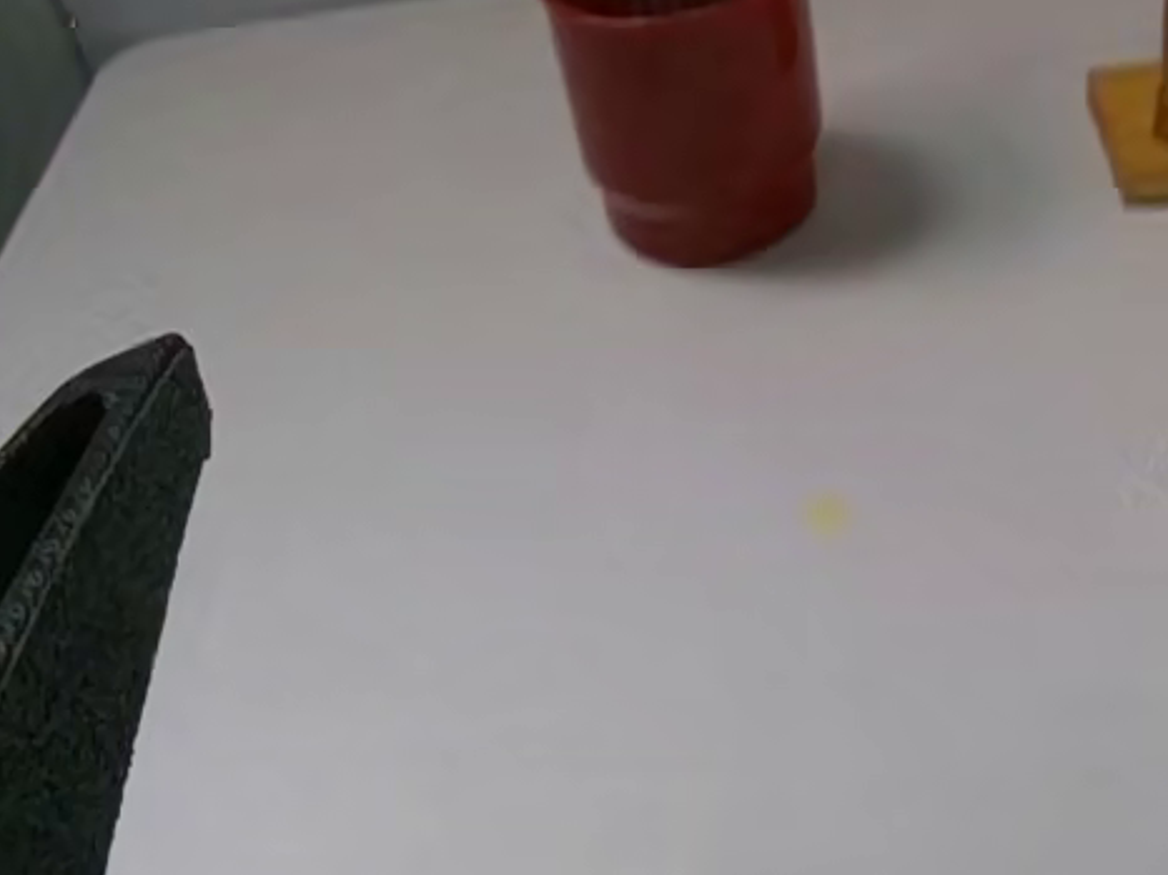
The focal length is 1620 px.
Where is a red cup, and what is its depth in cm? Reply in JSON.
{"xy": [688, 189], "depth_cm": 49.0}
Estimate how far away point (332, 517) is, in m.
0.450
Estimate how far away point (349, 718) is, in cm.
39.6
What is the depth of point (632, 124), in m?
0.478
